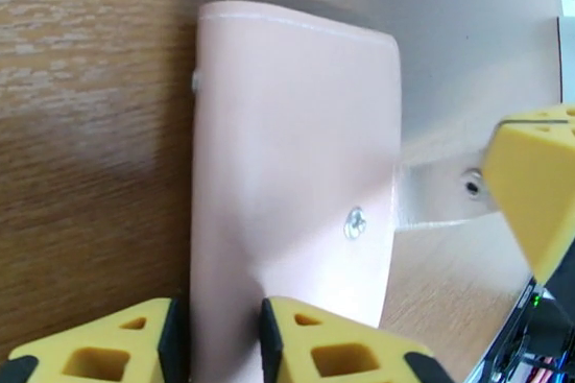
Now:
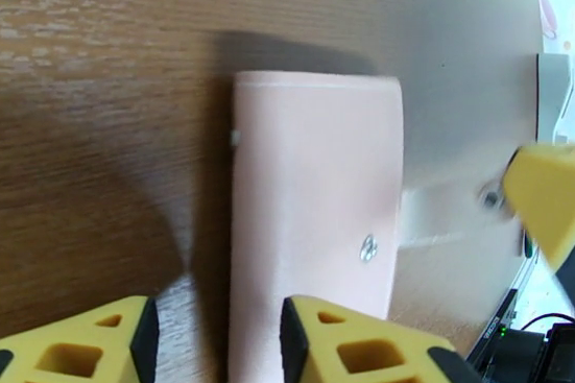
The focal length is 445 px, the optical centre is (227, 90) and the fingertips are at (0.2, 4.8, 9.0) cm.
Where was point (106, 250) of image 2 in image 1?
[142, 256]
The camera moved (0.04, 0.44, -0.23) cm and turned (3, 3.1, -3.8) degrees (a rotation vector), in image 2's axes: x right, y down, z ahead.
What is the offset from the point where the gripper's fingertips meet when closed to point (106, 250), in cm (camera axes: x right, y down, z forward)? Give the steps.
Match in image 1: (142, 256)
Lens distortion: small
Corrected for the turn = (142, 256) rotated by (-3, -3.1, 3.8) degrees = (103, 278)
Parallax in y = 278 - 250 = 28 px
Pixels from centre = 278 - 90 = 188 px
Depth = (focal length · move down - pixels from centre · move ahead) / parallax = (445 · 0.44 - 188 · (-0.23)) / 28 = (195.8 - (-43.24)) / 28 = 239.04 / 28 = 8.5 cm
Right of the camera ≈ -2.5 cm
Down from the camera ≈ 3.3 cm
Offset = (right, down, depth) - fingertips = (-2.5, 3.3, 8.5) - (0.2, 4.8, 9.0) = (-2.7, -1.5, -0.5) cm
Between the fingers? maybe
